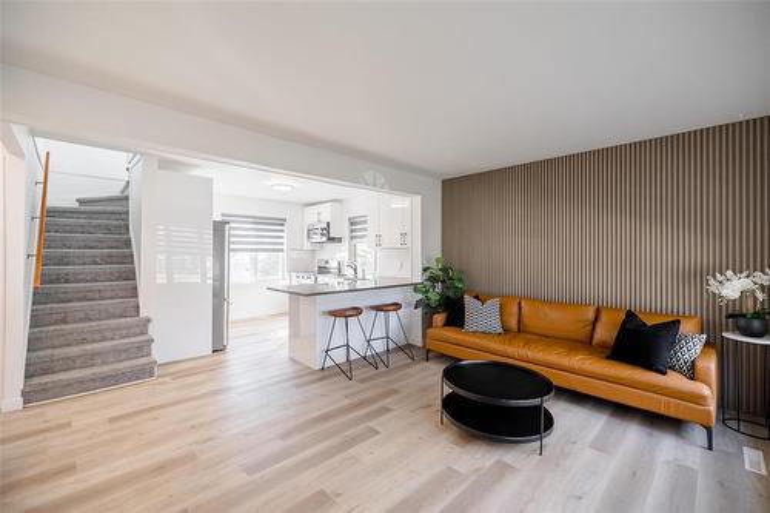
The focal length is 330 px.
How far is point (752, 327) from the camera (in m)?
2.54
